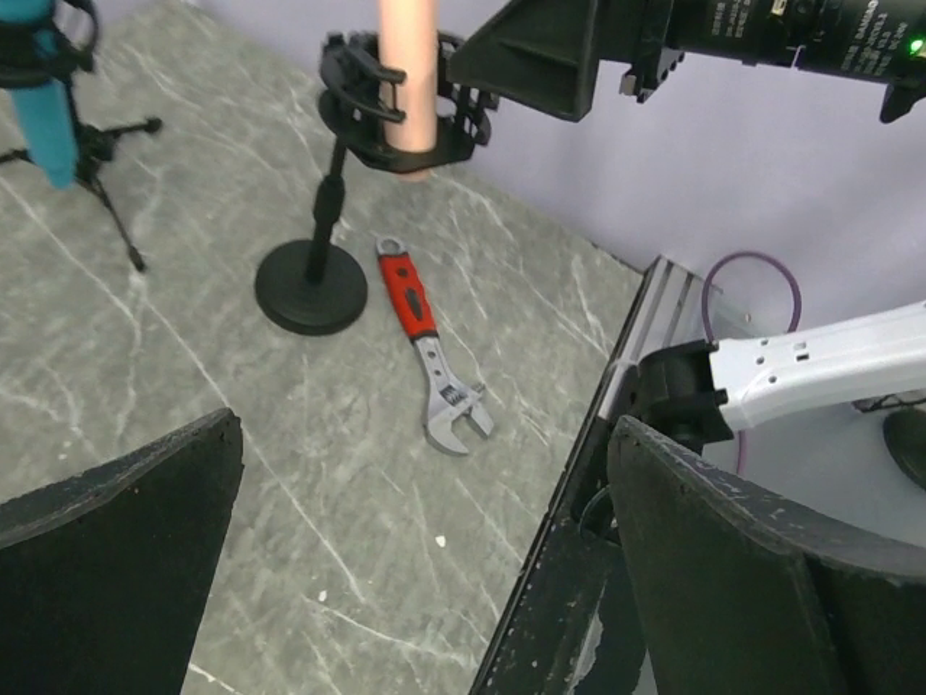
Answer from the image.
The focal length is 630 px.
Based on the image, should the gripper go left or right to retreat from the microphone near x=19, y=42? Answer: Right
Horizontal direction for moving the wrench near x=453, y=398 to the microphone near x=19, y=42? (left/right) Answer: Left
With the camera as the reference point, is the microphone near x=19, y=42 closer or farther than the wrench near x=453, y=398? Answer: Closer
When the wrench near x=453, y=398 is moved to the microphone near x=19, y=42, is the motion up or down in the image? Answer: Up
